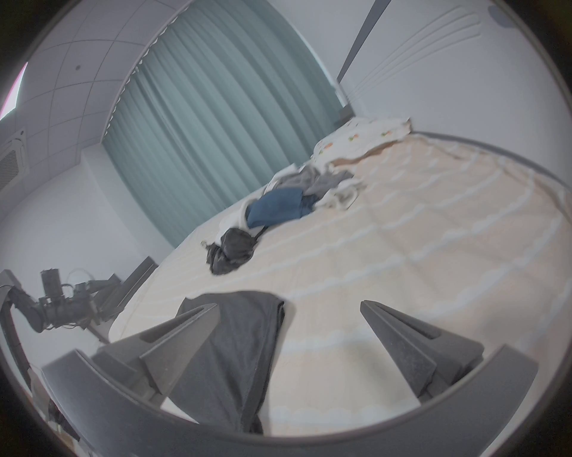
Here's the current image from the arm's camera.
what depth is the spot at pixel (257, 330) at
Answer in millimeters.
180 mm
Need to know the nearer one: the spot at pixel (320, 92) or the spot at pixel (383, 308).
the spot at pixel (383, 308)
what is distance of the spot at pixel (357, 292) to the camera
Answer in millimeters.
170 mm
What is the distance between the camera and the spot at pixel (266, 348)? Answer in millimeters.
158 mm
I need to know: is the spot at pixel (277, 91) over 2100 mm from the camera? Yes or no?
no
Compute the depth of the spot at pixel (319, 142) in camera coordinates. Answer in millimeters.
971 mm
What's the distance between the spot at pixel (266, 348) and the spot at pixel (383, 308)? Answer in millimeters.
153 mm
